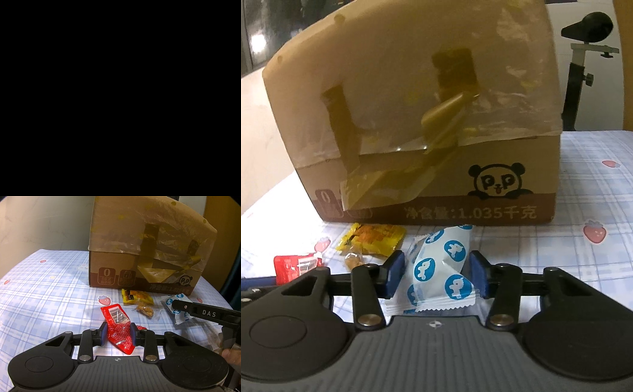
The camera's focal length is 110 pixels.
Is the yellow packet at (136,296) located more distant from the camera compared to the spot at pixel (43,314)? Write 1 for yes and 0 for no.
Answer: 1
Is the cardboard box at (143,256) located more distant from the camera compared to the spot at pixel (104,354)? Write 1 for yes and 0 for no.
Answer: 1
Is the spot at pixel (131,312) located more distant from the camera compared to the red snack packet at (119,327)? Write 1 for yes and 0 for no.
Answer: 1
Is the spot at pixel (158,315) located more distant from the camera compared to the spot at pixel (90,214)? Write 1 for yes and 0 for no.
Answer: 0
what depth is the spot at pixel (39,312) at
Answer: The spot at pixel (39,312) sits about 17.7 centimetres away.
